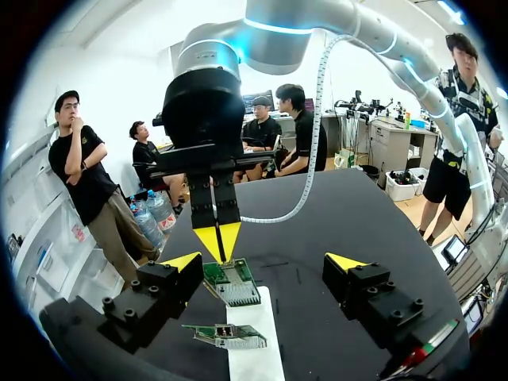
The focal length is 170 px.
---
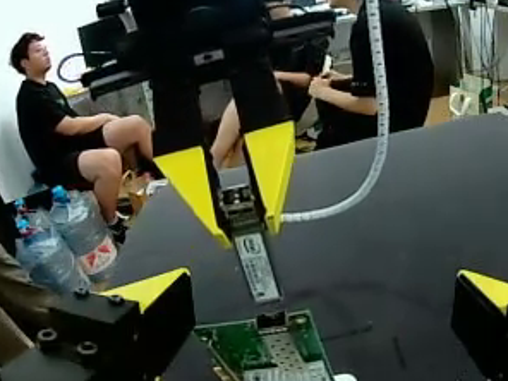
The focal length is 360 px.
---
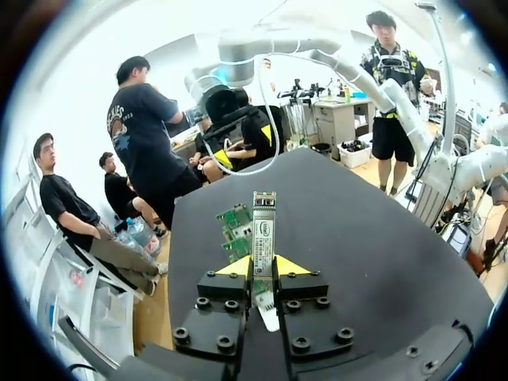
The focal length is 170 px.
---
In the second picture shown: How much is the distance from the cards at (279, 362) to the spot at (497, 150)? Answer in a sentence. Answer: That's roughly 486 mm.
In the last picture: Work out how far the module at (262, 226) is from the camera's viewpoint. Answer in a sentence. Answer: It's about 116 mm away.
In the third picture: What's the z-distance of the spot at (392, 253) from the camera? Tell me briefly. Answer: Approximately 273 mm.
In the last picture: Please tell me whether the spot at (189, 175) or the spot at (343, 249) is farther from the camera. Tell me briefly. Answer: Looks like the spot at (189, 175).
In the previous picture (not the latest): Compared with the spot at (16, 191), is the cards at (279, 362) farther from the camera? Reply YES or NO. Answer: NO
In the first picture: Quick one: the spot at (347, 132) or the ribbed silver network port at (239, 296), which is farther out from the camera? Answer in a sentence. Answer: That would be the spot at (347, 132).
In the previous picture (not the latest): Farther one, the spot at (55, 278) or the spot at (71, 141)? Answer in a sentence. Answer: That's the spot at (71, 141).
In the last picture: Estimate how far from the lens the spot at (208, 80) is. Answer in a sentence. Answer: Its depth is about 339 mm.
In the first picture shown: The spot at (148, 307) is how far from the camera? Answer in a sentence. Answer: It's about 42 mm away.
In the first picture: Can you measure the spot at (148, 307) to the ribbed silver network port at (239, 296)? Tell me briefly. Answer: Approximately 209 mm.
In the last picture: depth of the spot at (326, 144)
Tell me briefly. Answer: Somewhere near 1920 mm.
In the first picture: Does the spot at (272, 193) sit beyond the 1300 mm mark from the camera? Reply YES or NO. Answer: NO
